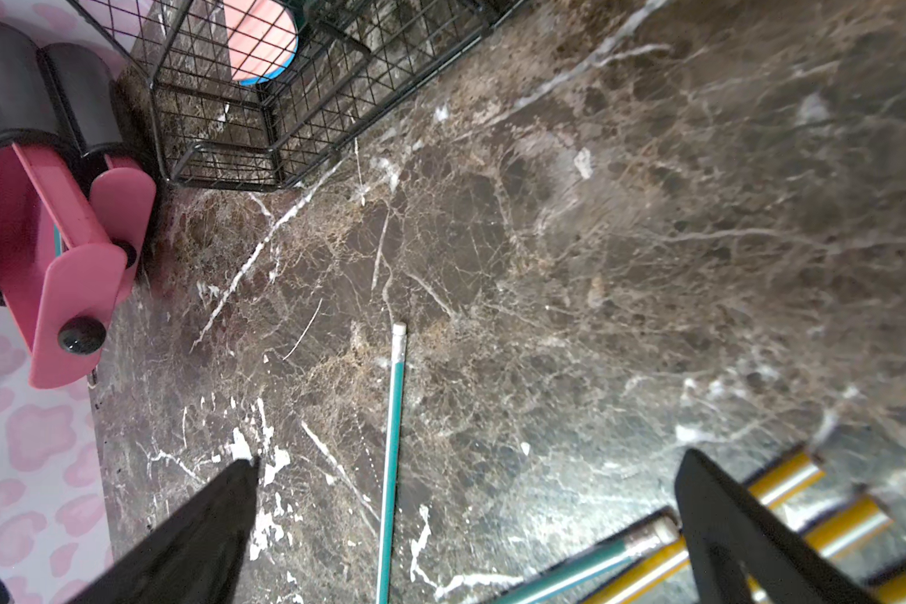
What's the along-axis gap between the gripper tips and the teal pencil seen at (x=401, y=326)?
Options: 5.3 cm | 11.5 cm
11.5 cm

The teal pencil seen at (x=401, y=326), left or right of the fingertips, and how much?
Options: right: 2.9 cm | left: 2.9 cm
left: 2.9 cm

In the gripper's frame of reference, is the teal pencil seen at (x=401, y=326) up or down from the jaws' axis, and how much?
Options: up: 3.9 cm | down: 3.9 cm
down: 3.9 cm

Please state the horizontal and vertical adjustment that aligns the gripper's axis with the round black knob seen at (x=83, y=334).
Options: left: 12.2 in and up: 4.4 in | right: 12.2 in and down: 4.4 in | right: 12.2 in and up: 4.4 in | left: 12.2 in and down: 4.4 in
left: 12.2 in and down: 4.4 in

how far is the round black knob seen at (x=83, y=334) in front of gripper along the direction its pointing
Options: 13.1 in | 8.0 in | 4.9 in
8.0 in

